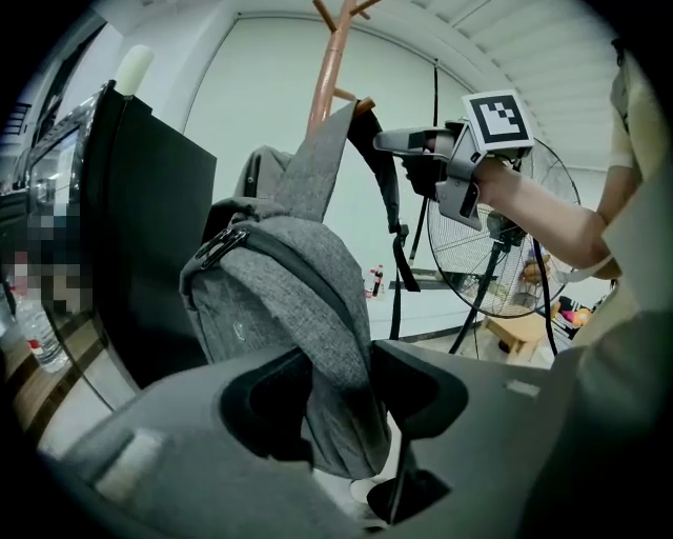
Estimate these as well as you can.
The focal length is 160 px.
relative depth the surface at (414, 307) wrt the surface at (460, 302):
-30.9 cm
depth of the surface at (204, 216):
35.3 cm
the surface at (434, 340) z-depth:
131.9 cm
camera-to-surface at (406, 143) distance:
15.9 cm
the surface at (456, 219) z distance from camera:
16.9 cm
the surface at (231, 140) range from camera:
66.8 cm
